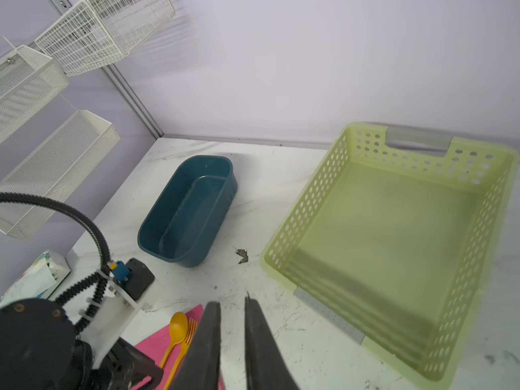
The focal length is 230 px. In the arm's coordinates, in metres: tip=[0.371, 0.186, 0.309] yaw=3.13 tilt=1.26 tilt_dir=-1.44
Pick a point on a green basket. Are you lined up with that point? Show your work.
Green basket: at (381, 248)
Where the gripper would land if lowered straight down: (317, 377)
Offset right in the image: about 0.132 m
Offset up in the image: about 0.139 m
Image right, in the arm's axes = (cos(yaw), sin(yaw)) = (cos(3.13), sin(3.13)) = (-1.000, 0.012)
Image up, in the arm's axes = (-sin(yaw), cos(yaw)) = (-0.012, -1.000)
Move = offset right * image right + offset up * image up = 0.132 * (-1.000, 0.012) + 0.139 * (-0.012, -1.000) = (-0.134, -0.137) m
Target = tip + move = (0.371, 0.186) + (-0.134, -0.137) = (0.237, 0.049) m
Length of the move = sqrt((-0.134)^2 + (-0.137)^2) = 0.192 m
Lined up (within 0.02 m)? 0.192 >= 0.02, so no
